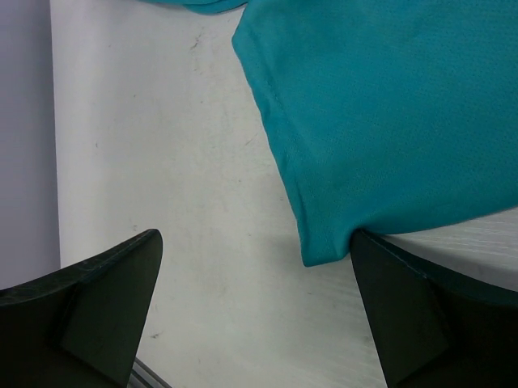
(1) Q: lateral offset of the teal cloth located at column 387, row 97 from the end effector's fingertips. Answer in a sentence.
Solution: It's 5.8cm to the right.
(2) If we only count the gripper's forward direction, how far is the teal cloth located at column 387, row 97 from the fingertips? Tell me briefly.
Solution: 3.5cm forward.
